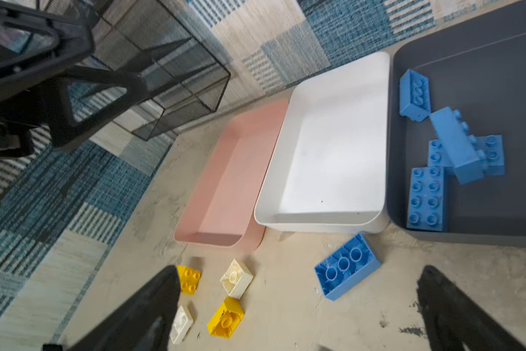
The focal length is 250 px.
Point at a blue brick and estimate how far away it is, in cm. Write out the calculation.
Location: (428, 215)
Edges: (426, 230), (431, 166)
Span in the image = √((431 - 426)² + (230 - 166)²) = 64 px
Physical span ≈ 6.0 cm
Depth = focal length · physical span / span in the image = 250 · 6.0 / 64 = 23.4 cm
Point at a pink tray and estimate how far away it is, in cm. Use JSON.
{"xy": [217, 222], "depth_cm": 44.8}
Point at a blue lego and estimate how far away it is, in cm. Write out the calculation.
Location: (353, 262)
Edges: (321, 286), (370, 248)
Span in the image = √((370 - 321)² + (286 - 248)²) = 62 px
Physical span ≈ 6.4 cm
Depth = focal length · physical span / span in the image = 250 · 6.4 / 62 = 25.8 cm
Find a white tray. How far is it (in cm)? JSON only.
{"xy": [323, 186], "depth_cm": 35.3}
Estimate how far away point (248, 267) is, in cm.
35.2
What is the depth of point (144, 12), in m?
0.549
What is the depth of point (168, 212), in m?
0.577
